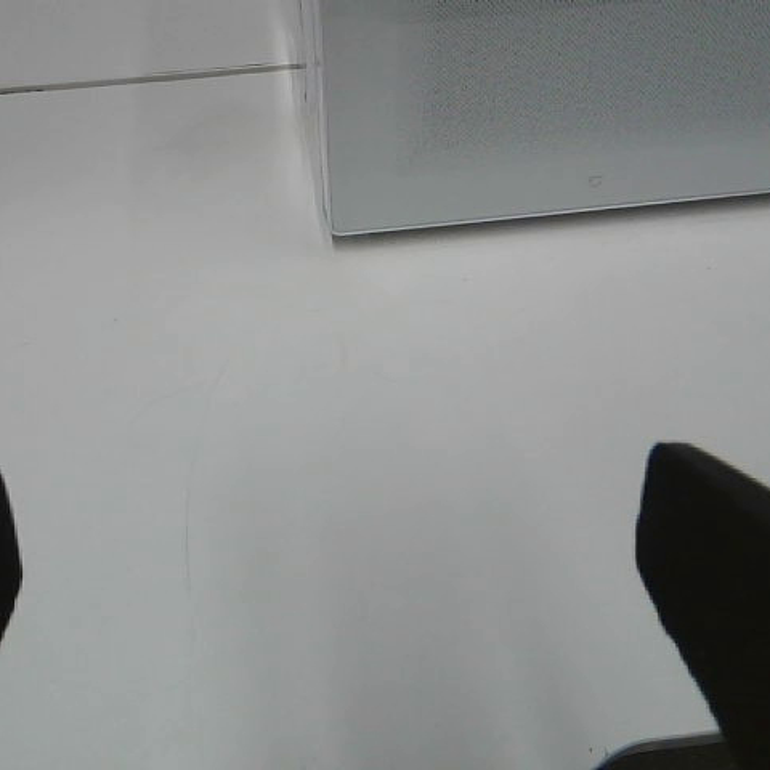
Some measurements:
How much space is there between your fingertips and the microwave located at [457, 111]?
A: 392 mm
B: 1778 mm
C: 648 mm
D: 1074 mm
A: 392 mm
